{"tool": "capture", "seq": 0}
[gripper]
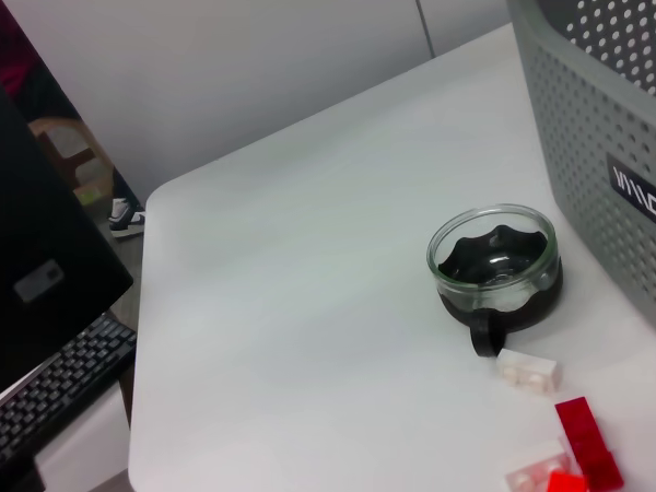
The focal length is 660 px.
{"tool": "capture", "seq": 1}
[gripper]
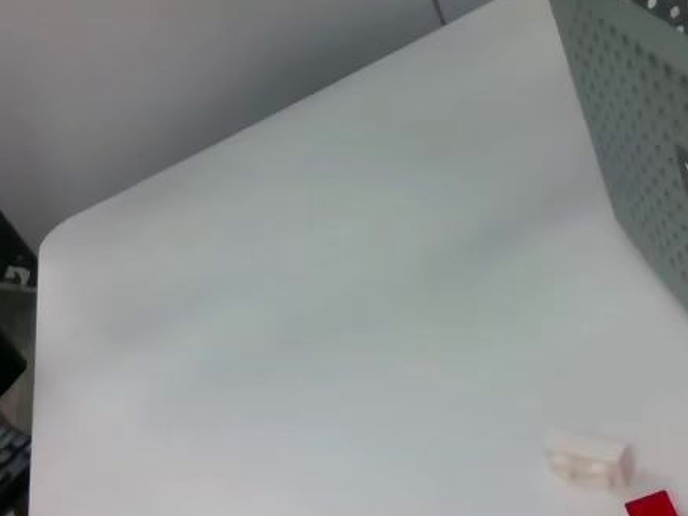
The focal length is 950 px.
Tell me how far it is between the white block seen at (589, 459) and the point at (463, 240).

Roughly 17.9 centimeters

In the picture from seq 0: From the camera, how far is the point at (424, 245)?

Roughly 48.4 centimeters

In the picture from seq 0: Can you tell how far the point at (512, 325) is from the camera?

Roughly 38.8 centimeters

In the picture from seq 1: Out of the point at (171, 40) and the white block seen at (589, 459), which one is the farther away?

The point at (171, 40)

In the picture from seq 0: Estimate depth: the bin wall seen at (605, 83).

Roughly 27.5 centimeters

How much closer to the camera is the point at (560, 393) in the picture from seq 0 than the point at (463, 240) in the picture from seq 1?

16.4 centimeters

